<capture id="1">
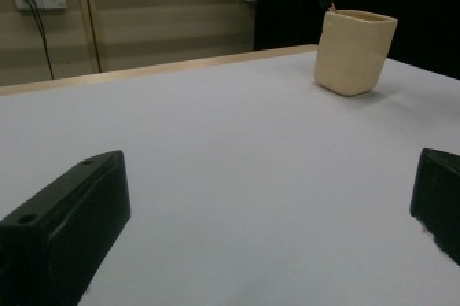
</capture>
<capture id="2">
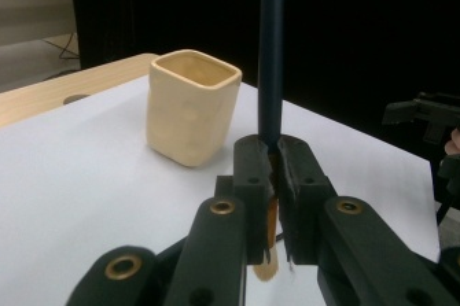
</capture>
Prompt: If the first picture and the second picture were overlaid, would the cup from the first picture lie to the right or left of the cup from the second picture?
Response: right

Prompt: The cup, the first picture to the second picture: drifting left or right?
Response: left

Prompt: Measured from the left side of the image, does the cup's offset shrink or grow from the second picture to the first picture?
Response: grow

